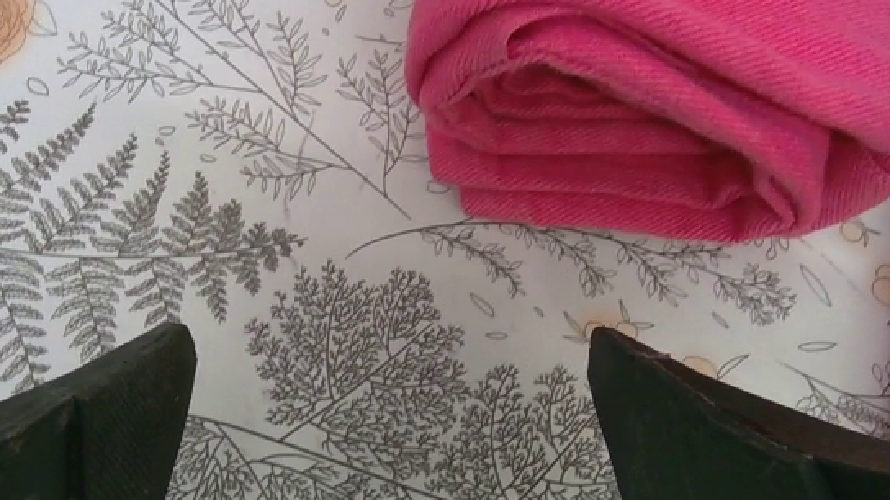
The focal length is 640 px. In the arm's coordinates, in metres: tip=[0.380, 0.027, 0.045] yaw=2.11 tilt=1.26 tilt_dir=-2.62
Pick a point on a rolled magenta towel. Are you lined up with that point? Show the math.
Rolled magenta towel: pixel (668, 46)
Spot straight below the gripper: (384, 368)
Offset right in the picture ≈ 0.054 m
Offset up in the picture ≈ 0.049 m
Picture right, in the arm's axes = (cos(yaw), sin(yaw)) = (cos(2.11), sin(2.11)) = (-0.513, 0.858)
Picture up, in the arm's axes = (-sin(yaw), cos(yaw)) = (-0.858, -0.513)
Move = offset right * picture right + offset up * picture up = 0.054 * (-0.513, 0.858) + 0.049 * (-0.858, -0.513) = (-0.070, 0.021) m
Goal = tip + move = (0.380, 0.027) + (-0.070, 0.021) = (0.310, 0.048) m
Distance to move = sqrt((-0.070)^2 + 0.021^2) = 0.073 m
Lined up (within 0.02 m)? 0.073 >= 0.02, so no
